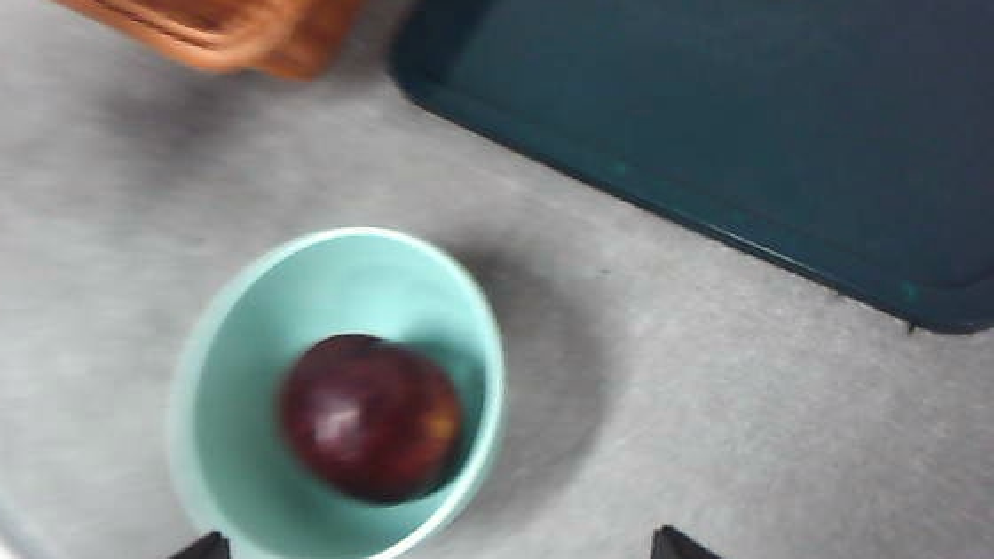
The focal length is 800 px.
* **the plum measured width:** 66 mm
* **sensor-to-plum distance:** 259 mm
